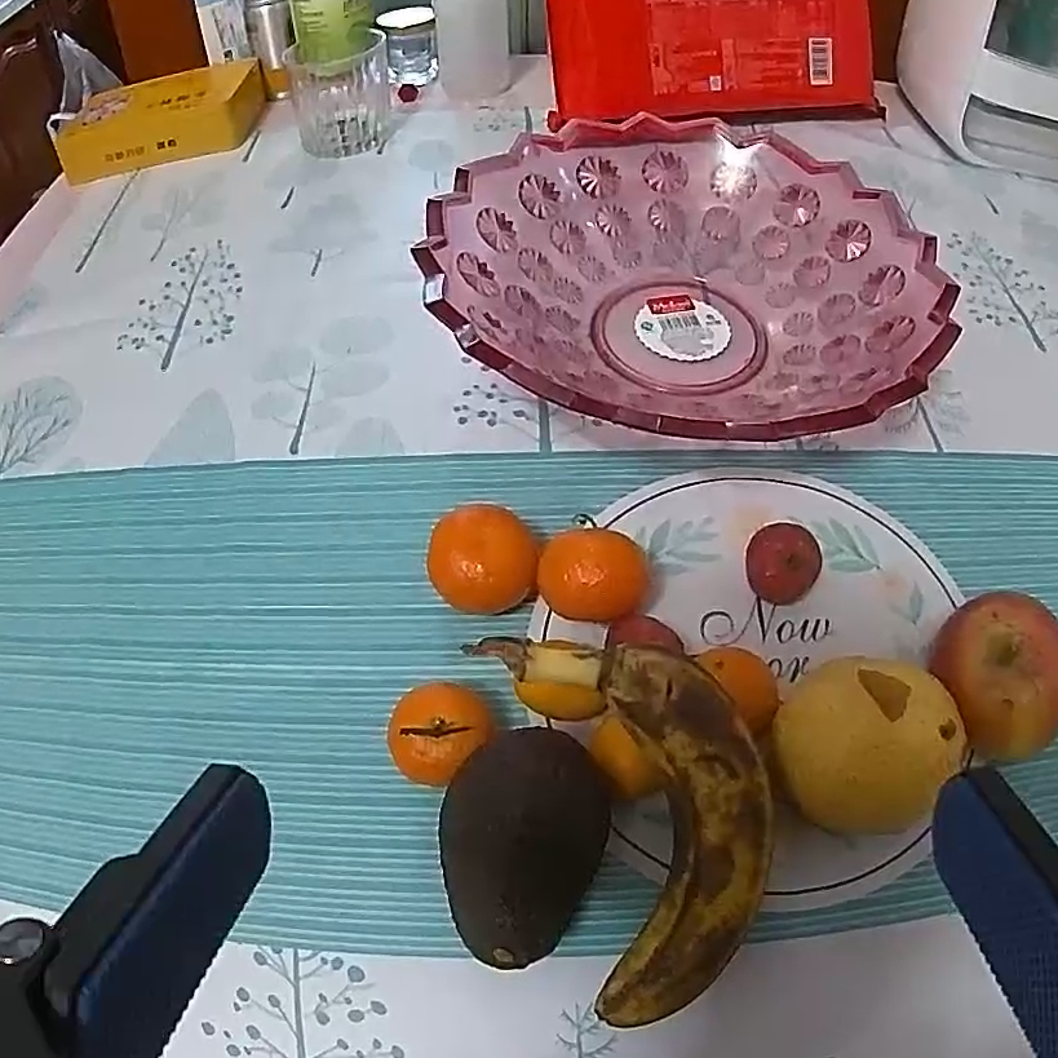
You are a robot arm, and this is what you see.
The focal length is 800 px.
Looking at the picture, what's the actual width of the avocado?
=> 2.1 inches.
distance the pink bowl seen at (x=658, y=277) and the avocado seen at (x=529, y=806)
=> 13.2 inches.
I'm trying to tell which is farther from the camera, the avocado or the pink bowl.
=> The pink bowl.
